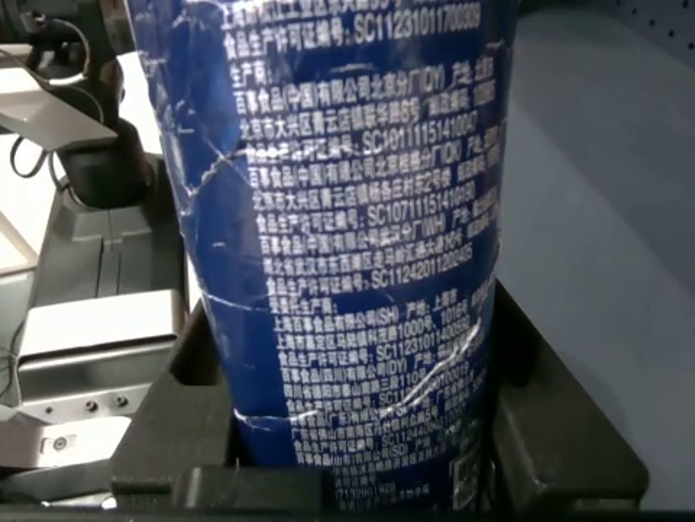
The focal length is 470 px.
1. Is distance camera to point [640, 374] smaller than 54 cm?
Yep.
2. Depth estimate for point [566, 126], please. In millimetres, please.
That's 357 mm.
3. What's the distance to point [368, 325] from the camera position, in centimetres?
6.5 cm or so.
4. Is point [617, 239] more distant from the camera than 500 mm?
Nope.
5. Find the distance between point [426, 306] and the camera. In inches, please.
It's roughly 2.6 in from the lens.
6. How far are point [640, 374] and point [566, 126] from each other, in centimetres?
About 19.7 cm apart.
